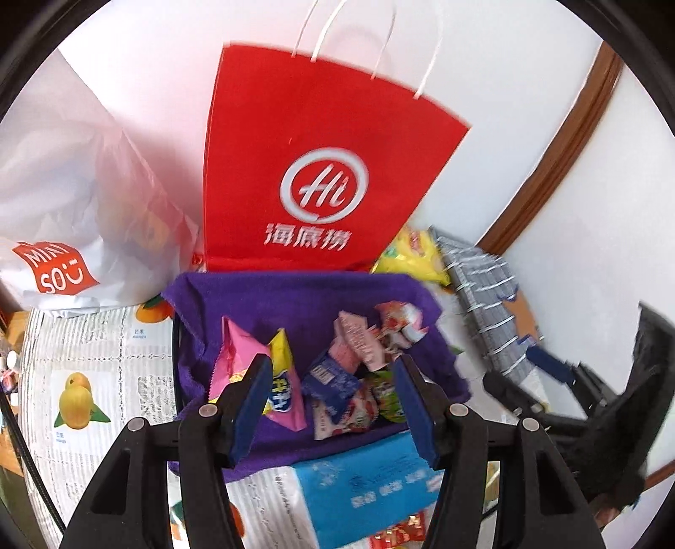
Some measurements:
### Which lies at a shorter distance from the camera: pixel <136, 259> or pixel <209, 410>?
pixel <209, 410>

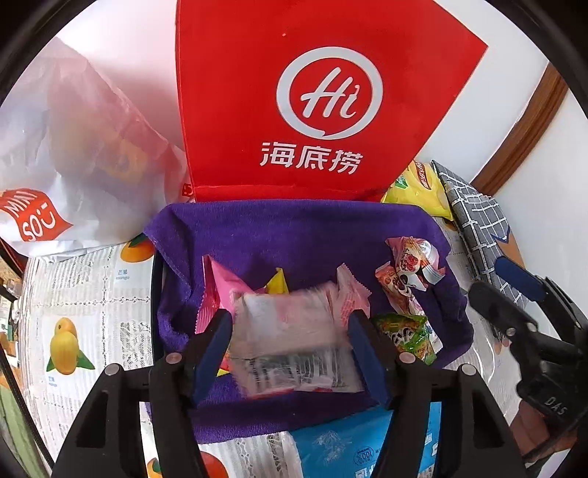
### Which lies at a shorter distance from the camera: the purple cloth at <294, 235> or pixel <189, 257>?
pixel <189, 257>

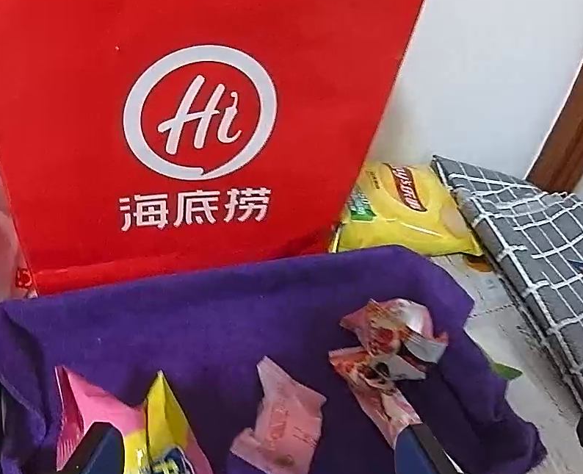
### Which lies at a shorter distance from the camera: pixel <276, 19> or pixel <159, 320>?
pixel <276, 19>

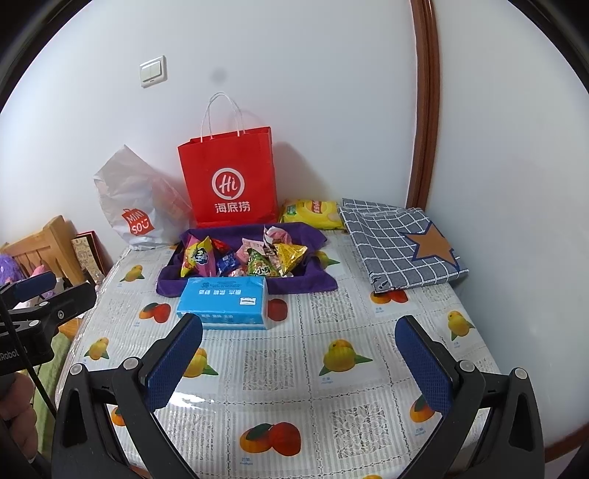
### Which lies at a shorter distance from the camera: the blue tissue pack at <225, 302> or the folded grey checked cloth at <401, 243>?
the blue tissue pack

